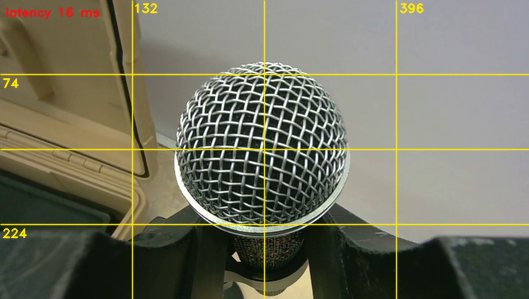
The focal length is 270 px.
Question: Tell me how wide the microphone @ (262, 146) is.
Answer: 56 millimeters

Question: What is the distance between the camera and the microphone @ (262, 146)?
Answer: 76 millimeters

